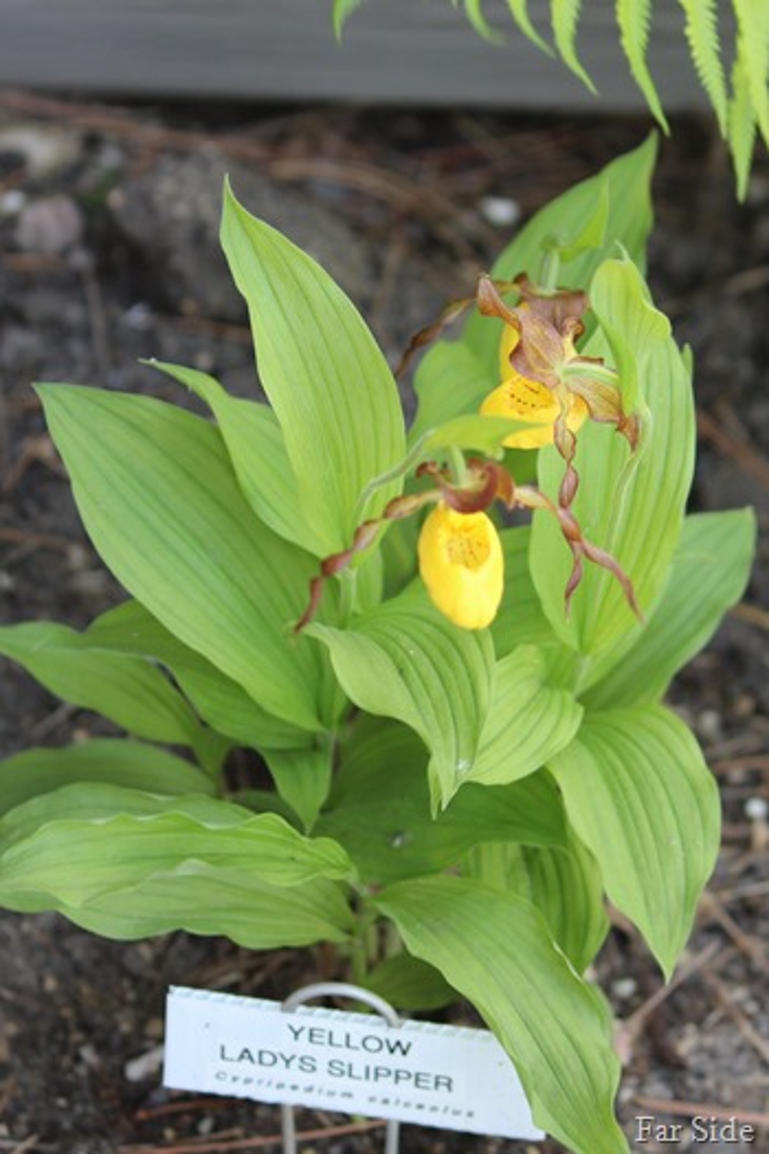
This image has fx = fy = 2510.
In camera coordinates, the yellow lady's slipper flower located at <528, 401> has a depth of 627 mm.
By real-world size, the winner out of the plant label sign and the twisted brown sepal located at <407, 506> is the plant label sign.
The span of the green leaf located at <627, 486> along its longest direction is 105 mm.
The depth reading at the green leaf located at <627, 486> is 645 mm.
